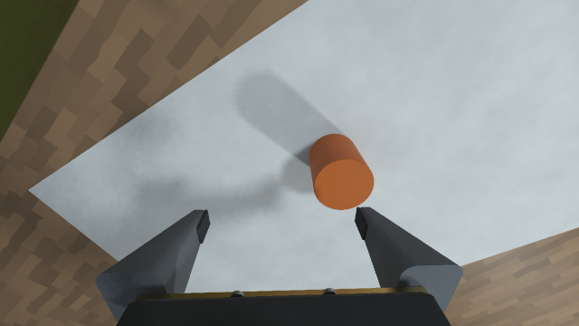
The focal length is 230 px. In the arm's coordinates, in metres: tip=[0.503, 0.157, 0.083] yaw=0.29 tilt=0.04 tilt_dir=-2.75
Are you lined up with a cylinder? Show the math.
Cylinder: pixel (339, 173)
Spot straight below the gripper: (286, 145)
Gap right in the picture ≈ 0.044 m
Gap up in the picture ≈ 0.000 m
Picture right, in the arm's axes = (cos(yaw), sin(yaw)) = (cos(0.29), sin(0.29)) = (0.958, 0.286)
Picture up, in the arm's axes = (-sin(yaw), cos(yaw)) = (-0.286, 0.958)
Move = gap right * picture right + gap up * picture up = 0.044 * (0.958, 0.286) + 0.000 * (-0.286, 0.958) = (0.042, 0.013) m
Goal = tip + move = (0.503, 0.157) + (0.042, 0.013) = (0.545, 0.170) m
Length of the move = sqrt(0.042^2 + 0.013^2) = 0.044 m
Lined up (within 0.02 m)? 0.044 >= 0.02, so no
